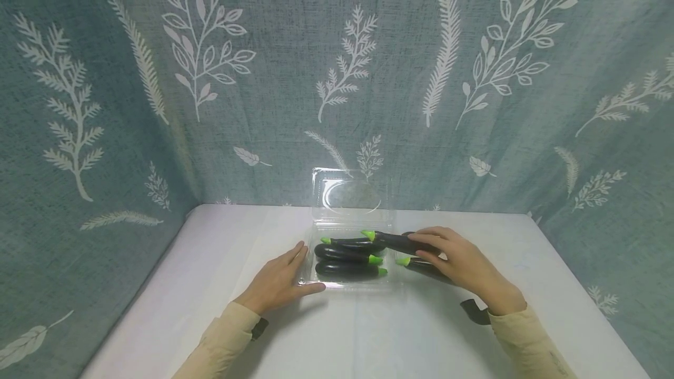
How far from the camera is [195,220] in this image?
0.70 meters

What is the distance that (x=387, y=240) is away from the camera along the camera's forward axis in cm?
50.1

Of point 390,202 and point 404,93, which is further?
point 390,202

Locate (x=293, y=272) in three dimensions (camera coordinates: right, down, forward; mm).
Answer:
(-101, 180, 498)

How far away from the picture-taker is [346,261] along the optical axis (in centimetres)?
60.2

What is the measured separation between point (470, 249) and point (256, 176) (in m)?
0.56

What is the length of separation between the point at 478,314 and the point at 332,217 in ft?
1.40

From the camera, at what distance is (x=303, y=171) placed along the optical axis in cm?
70.5

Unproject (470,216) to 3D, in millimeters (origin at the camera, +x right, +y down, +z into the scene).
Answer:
(374, 91, 766)

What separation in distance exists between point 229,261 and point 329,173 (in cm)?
34.7

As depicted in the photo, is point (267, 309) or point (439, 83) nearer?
point (267, 309)

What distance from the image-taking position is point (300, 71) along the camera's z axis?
1.851ft

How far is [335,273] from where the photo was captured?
0.59 metres

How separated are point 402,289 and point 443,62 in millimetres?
549

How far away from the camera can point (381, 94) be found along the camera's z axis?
1.928 ft

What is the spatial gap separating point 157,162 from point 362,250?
50.8 cm

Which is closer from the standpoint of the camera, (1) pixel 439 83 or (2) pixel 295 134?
(1) pixel 439 83

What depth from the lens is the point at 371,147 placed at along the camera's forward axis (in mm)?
671

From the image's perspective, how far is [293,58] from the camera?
0.55 metres

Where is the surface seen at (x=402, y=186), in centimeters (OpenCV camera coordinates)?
(16.1, -1.1, 72.3)

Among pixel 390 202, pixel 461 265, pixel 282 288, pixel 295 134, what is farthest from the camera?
pixel 390 202

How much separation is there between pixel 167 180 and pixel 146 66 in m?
0.27

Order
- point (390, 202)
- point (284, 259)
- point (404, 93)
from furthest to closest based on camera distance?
point (390, 202) → point (404, 93) → point (284, 259)
